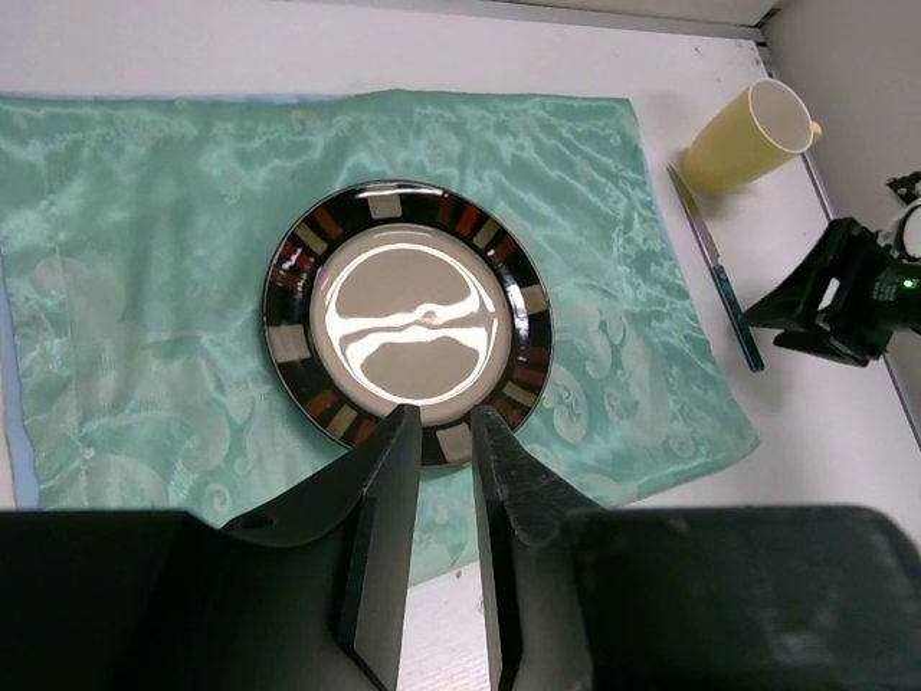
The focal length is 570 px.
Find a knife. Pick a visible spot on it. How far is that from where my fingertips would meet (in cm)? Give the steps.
Where the fingertips would meet: pixel (442, 414), depth ≈ 14.9 cm
Knife: pixel (708, 248), depth ≈ 58.1 cm
Ahead = object depth - fingertip depth = 58.1 - 14.9 = 43.2 cm
Right of the fingertips ≈ 25.9 cm
Down from the fingertips ≈ -12.5 cm
Straight-line distance = sqrt(ahead^2 + right^2 + down^2) = sqrt(43.2^2 + 25.9^2 + (-12.5)^2) = 51.9 cm
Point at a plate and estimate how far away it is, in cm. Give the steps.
Position in the image: (405, 295)
Edges: (266, 286), (550, 353)
Size in the image = sqrt((550 - 266)^2 + (353 - 286)^2) = 292 px
True size ≈ 21.9 cm
Distance = focal length * true size / size in the image = 570 * 21.9 / 292 = 42.8 cm
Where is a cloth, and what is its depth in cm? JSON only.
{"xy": [148, 212], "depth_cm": 38.2}
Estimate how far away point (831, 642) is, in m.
0.029
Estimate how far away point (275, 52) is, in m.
0.457
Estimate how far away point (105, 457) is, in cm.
33.4
